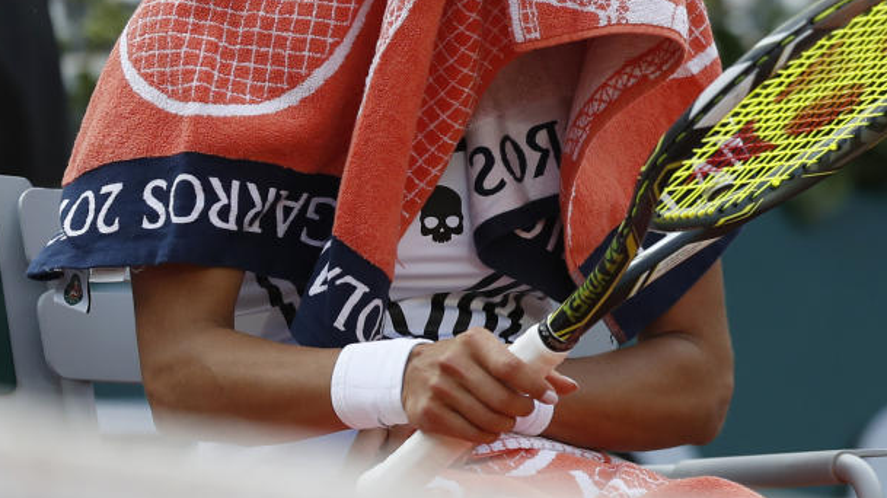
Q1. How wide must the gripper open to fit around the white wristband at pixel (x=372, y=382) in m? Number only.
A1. 0.07

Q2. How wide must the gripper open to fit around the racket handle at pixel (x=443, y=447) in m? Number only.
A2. 0.03

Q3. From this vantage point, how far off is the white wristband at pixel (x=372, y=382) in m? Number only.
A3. 1.92

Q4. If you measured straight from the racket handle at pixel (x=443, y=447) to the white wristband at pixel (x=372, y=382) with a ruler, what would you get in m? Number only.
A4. 0.08

